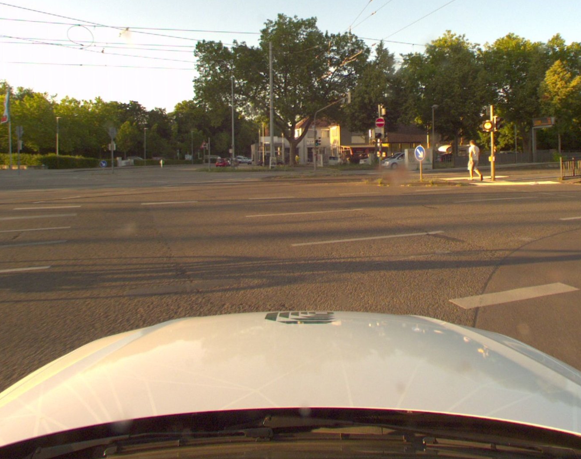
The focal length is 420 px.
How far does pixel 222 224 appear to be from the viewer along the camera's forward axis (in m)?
7.73

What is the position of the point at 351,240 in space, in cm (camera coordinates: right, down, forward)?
(93, 14, 654)

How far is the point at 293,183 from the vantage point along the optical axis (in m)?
15.7

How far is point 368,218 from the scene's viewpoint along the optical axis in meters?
8.35

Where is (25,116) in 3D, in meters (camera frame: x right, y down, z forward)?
(-42.45, -17.77, 65.31)

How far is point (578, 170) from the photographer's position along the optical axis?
17.8 m

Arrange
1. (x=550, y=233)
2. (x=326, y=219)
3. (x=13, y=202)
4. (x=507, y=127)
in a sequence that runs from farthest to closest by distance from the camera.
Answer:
(x=507, y=127)
(x=13, y=202)
(x=326, y=219)
(x=550, y=233)

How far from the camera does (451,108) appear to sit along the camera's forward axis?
41197 millimetres

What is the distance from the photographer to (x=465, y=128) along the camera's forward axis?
4585 centimetres

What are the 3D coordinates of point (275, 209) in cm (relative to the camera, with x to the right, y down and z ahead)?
(-34, -44, 932)

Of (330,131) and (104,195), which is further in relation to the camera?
(330,131)

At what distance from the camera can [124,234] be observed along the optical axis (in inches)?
274

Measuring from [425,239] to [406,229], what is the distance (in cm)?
85

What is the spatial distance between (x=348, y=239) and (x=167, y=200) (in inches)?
247

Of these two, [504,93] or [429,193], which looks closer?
[429,193]

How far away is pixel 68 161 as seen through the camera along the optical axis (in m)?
53.8

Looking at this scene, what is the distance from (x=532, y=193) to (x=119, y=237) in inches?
434

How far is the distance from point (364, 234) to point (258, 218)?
2.35 meters

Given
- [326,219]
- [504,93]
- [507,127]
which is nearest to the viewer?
[326,219]

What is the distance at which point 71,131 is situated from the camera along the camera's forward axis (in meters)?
73.9

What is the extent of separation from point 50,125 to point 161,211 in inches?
2768

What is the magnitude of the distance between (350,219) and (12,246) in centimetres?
551

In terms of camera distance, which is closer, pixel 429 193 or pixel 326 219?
pixel 326 219
